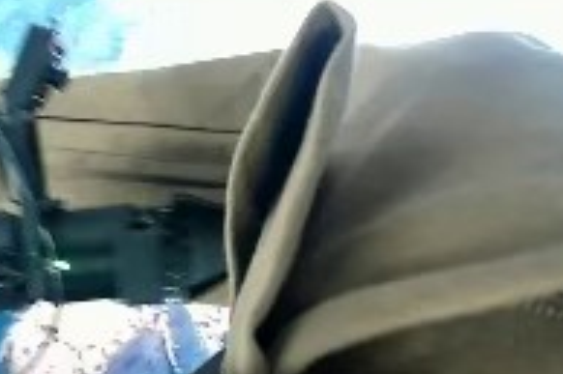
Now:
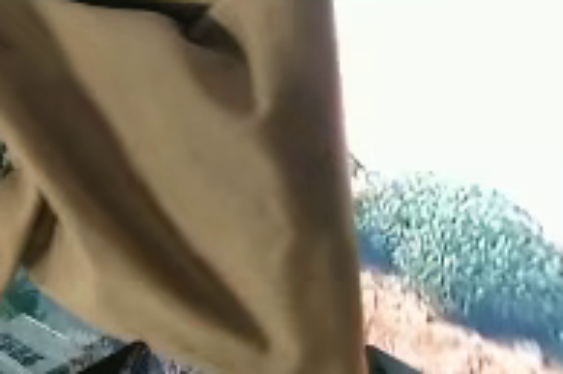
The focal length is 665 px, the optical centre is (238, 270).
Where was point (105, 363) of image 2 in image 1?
on the gripper
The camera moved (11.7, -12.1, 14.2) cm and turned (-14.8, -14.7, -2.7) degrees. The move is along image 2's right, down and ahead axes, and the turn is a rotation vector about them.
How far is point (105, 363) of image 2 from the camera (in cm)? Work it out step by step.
Match in image 1: it moves with the camera, so can't triangulate
Estimated depth: about 14.9 cm
